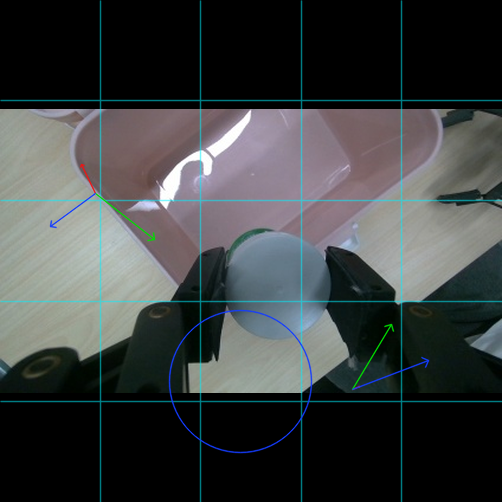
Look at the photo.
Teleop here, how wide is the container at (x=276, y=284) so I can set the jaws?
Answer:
Around 0.038 m.
